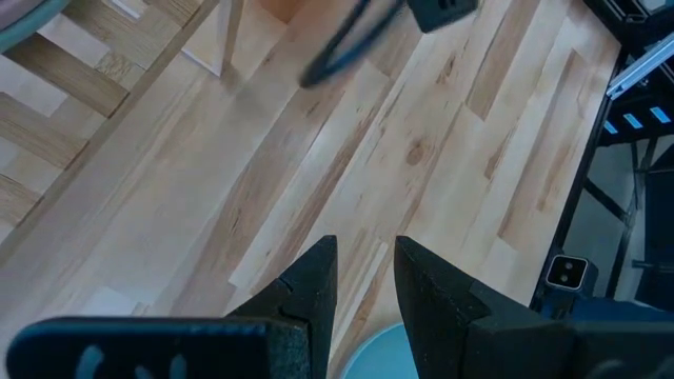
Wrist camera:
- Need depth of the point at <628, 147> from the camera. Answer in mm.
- 2061 mm
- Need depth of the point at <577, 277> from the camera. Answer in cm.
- 42.9 cm
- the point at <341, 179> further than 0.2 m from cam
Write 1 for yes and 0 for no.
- 1
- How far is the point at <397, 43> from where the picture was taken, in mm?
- 408 mm
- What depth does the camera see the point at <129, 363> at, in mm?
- 36 mm
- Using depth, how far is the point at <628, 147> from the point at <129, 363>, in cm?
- 271.7 cm
